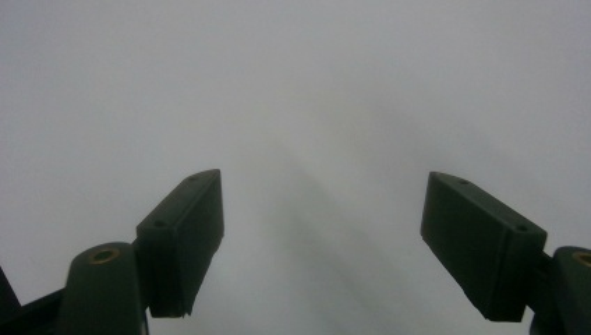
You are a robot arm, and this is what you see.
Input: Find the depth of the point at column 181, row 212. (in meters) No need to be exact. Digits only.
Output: 0.07
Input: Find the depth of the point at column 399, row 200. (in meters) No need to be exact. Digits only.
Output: 0.18
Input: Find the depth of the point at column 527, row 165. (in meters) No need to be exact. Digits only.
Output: 0.19
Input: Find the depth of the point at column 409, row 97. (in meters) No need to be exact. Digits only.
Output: 0.21
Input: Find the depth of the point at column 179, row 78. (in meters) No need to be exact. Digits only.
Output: 0.21
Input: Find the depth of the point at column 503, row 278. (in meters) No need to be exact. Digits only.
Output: 0.07
